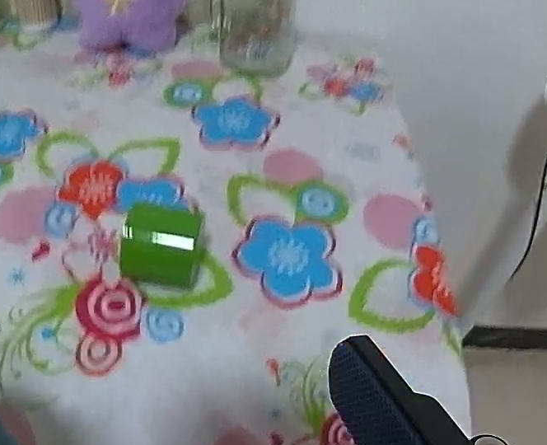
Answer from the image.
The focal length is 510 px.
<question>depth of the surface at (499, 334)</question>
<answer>119.0 cm</answer>
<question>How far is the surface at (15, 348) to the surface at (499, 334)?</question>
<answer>119.9 cm</answer>
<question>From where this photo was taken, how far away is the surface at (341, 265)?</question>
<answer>36.7 cm</answer>
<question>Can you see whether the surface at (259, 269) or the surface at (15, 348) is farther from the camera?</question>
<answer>the surface at (259, 269)</answer>
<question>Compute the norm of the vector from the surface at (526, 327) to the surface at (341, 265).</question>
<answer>103.7 cm</answer>
